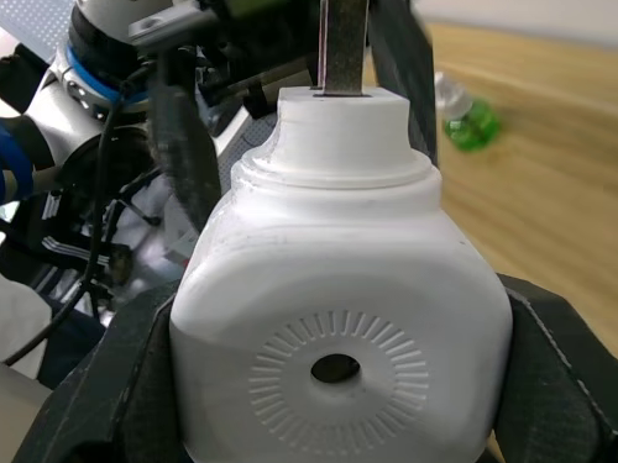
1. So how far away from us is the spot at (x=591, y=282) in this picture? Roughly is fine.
33 cm
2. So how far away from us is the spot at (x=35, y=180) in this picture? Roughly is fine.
29 cm
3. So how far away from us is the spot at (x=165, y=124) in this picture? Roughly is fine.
16 cm
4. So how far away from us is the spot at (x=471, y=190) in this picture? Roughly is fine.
44 cm
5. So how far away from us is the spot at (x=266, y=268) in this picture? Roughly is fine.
7 cm
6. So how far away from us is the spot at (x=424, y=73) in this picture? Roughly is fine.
15 cm
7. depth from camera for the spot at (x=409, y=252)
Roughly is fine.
7 cm
